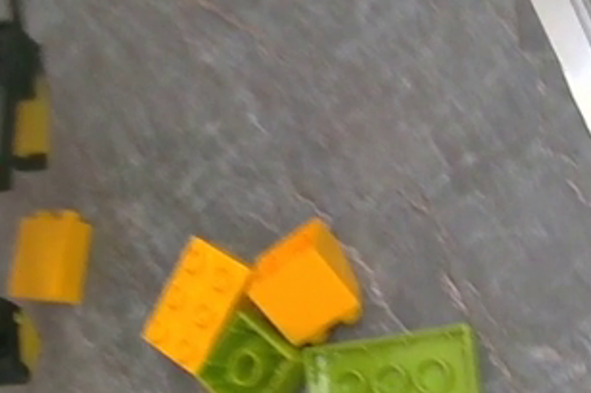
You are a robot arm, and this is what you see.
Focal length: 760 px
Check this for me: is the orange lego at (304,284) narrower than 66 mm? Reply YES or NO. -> YES
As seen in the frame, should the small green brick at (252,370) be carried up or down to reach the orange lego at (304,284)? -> up
